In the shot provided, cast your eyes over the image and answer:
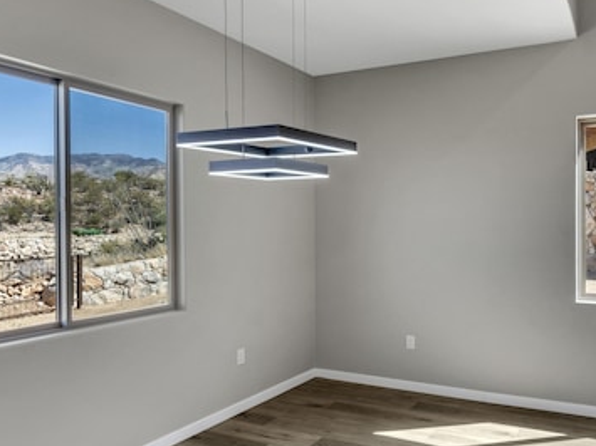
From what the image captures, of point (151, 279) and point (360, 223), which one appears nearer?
point (151, 279)

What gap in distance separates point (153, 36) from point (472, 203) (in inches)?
104

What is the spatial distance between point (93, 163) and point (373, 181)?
229cm

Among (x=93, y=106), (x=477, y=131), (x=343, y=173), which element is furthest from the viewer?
(x=343, y=173)

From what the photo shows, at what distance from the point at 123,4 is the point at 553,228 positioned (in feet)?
10.9

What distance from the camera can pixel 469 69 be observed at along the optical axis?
3990mm

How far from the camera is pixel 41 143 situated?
10.0ft

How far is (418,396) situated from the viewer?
417 cm

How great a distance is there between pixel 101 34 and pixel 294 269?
2.41m

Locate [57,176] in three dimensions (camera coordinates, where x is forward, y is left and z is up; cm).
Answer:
(312, 132, 26)

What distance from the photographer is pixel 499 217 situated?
3.85 metres

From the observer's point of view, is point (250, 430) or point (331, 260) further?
point (331, 260)

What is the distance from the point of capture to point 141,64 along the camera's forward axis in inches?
134

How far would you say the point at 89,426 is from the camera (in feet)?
10.1

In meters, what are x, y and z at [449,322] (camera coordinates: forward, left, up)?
(4.12, -1.31, -0.86)

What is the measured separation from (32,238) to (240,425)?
75.2 inches

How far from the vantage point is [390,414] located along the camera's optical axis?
3797 millimetres

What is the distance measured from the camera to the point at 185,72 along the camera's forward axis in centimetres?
367

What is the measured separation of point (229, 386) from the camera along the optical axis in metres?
3.98

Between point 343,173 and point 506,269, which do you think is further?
point 343,173

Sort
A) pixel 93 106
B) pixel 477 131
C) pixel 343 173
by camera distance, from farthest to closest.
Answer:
pixel 343 173 > pixel 477 131 > pixel 93 106

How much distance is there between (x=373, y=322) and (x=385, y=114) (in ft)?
6.26

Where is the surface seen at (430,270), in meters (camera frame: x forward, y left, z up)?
(4.22, -1.17, -0.42)
